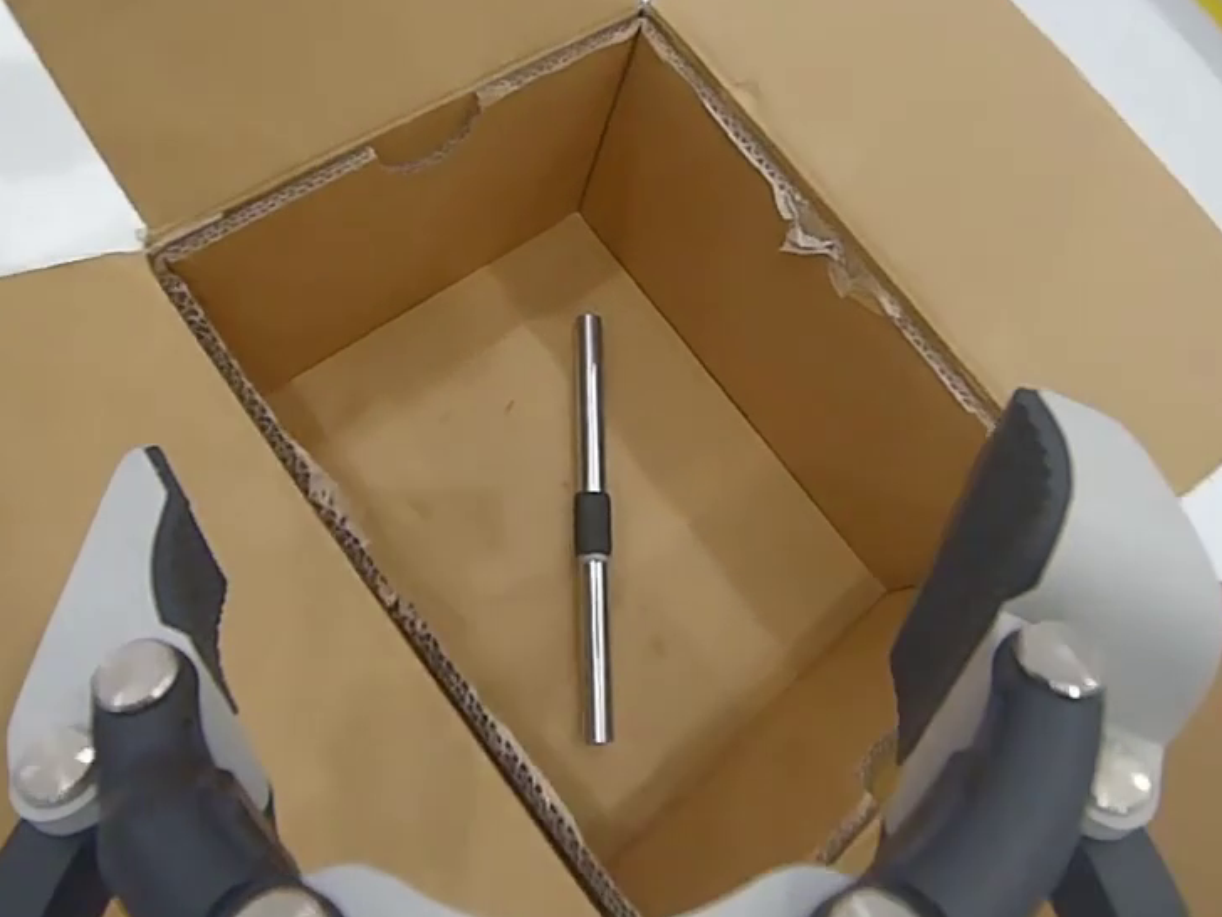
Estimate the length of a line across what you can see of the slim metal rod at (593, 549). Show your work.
True span ≈ 21.7 cm
Endpoints: (591, 313), (595, 744)
Apparent span = √((595 - 591)² + (744 - 313)²) = 431 px
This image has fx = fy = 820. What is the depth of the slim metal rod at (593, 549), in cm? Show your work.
Depth = focal length · true span / apparent span = 820 · 21.7 / 431 = 41.3 cm
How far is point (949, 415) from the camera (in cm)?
33.4
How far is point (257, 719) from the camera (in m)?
0.207
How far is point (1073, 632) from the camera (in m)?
0.077
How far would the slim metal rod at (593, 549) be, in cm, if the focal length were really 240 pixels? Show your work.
Depth = focal length · true span / apparent span = 240 · 21.7 / 431 = 12.1 cm
